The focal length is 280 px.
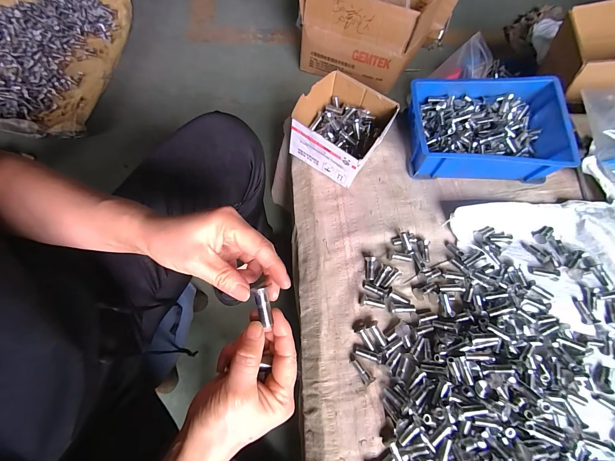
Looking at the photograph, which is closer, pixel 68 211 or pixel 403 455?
pixel 68 211

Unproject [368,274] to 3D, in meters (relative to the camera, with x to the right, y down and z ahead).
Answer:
(0.094, 0.068, 0.430)

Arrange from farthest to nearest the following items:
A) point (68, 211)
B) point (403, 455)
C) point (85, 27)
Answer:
point (85, 27) > point (403, 455) > point (68, 211)

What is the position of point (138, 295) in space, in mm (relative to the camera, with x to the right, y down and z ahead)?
(-248, 95, 413)

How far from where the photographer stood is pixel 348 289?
0.426 metres

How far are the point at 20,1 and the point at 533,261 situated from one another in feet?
6.108

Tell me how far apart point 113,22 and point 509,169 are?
4.719 ft

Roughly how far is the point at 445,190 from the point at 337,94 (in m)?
0.267

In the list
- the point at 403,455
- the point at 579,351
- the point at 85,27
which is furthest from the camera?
the point at 85,27

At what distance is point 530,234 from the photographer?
0.495 m

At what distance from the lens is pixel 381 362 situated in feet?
1.250

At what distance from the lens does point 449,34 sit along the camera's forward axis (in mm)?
1188

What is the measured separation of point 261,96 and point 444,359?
941 millimetres

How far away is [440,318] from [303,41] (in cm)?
96.7

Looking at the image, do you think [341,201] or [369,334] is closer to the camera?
[369,334]

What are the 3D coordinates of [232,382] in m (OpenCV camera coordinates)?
(-0.057, 0.115, 0.212)

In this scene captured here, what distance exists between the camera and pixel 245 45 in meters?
1.107

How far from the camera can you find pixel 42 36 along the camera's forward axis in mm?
1024

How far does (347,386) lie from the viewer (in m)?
0.373

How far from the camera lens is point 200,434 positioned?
20.5 cm

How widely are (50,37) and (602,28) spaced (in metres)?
1.757

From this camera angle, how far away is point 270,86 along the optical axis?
1000 millimetres

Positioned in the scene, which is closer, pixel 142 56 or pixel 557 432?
pixel 557 432
